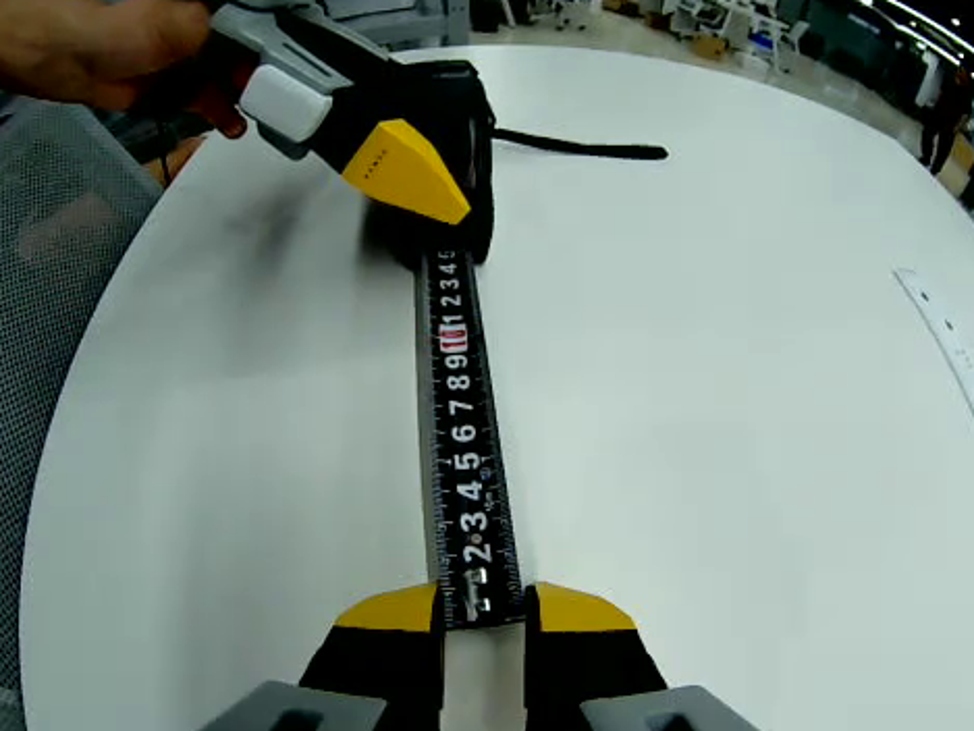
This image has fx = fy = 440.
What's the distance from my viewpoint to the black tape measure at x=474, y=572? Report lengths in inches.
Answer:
4.4 in
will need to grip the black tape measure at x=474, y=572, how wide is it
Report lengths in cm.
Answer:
2.4 cm
